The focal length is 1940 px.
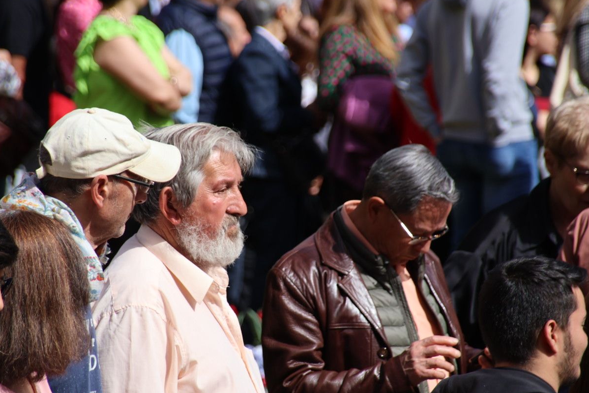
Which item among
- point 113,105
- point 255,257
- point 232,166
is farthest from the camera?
point 255,257

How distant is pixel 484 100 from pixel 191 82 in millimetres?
1759

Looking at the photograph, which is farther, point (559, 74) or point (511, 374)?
point (559, 74)

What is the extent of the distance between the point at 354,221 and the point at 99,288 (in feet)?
6.70

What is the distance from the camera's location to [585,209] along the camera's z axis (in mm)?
8398

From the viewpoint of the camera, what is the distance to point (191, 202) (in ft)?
22.1

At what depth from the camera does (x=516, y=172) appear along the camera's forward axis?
1142 cm

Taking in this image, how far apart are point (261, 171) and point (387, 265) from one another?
17.7 feet

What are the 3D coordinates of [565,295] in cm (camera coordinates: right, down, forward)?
(87, 32, 625)

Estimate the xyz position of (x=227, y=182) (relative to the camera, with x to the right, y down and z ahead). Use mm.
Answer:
(-239, -51, 6912)

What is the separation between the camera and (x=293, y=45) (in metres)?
16.6

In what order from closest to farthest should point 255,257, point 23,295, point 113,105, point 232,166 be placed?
point 23,295 < point 232,166 < point 113,105 < point 255,257

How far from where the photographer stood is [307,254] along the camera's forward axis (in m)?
7.58

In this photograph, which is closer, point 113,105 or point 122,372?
point 122,372

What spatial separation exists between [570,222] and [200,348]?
317cm

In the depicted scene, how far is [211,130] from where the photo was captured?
23.2 feet

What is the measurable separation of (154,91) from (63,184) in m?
4.32

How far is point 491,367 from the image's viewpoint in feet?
20.9

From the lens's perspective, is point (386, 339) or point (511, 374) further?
point (386, 339)

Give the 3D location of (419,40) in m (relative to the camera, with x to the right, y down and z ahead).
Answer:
(0.80, -1.00, 12.42)

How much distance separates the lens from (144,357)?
588 cm

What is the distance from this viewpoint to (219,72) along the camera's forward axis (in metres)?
13.2

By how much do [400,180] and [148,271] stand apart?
158 centimetres
